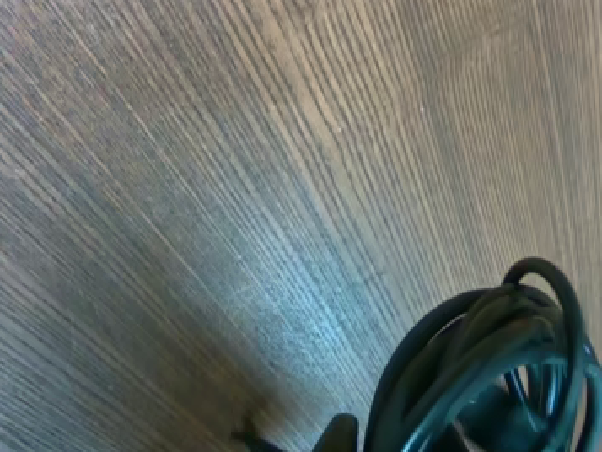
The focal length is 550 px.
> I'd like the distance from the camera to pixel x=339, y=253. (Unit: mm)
205mm
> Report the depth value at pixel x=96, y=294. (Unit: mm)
174mm
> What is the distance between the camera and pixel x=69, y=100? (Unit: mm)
148mm
